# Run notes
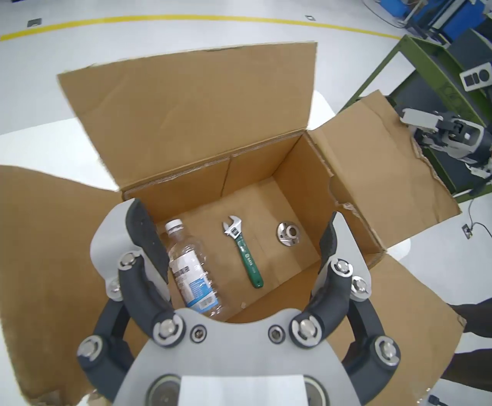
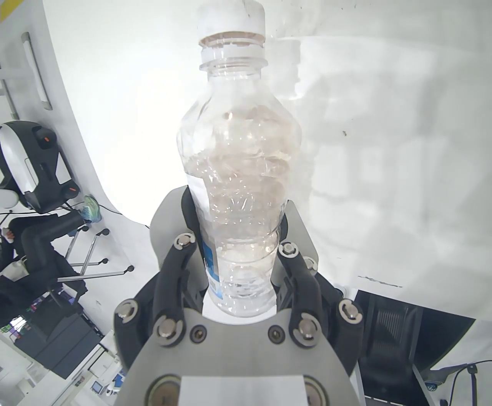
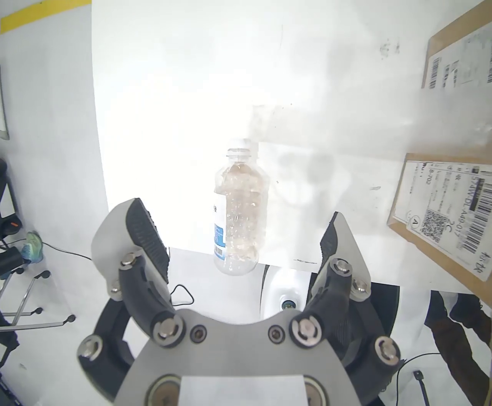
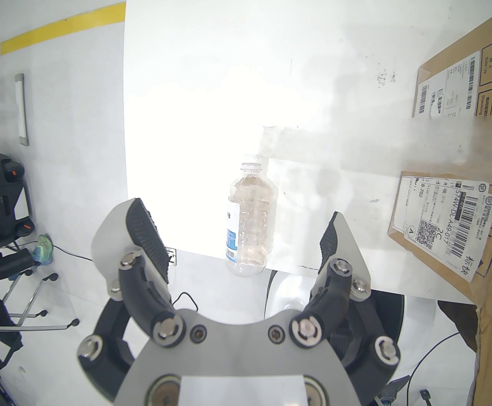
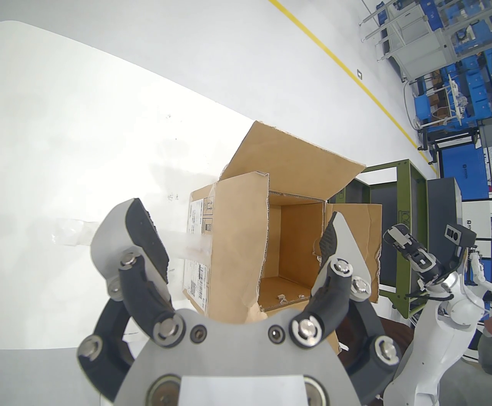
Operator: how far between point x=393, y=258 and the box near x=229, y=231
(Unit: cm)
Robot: approx. 122.9 cm
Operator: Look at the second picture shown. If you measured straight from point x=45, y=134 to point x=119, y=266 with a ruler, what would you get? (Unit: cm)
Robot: approx. 140.7 cm
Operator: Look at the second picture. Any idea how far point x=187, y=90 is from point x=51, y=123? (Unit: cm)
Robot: approx. 174.3 cm
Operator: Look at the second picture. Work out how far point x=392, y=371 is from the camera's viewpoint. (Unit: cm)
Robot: approx. 51.8 cm
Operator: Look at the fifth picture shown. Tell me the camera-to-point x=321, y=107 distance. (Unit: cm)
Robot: approx. 184.2 cm
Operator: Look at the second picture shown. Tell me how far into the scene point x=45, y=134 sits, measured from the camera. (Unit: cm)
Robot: approx. 116.5 cm
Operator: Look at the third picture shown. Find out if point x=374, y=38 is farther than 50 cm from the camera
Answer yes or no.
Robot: no
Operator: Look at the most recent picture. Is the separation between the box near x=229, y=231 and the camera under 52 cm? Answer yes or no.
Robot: yes
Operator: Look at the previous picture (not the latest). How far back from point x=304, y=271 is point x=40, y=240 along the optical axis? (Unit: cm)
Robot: approx. 99.1 cm
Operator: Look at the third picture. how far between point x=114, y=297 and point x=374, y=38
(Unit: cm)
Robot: approx. 33.8 cm
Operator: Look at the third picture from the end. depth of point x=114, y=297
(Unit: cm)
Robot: approx. 8.2 cm
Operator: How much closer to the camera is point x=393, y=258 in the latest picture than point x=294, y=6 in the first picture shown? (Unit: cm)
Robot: 115.9 cm
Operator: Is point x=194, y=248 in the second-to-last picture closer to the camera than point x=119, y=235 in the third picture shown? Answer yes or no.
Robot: no
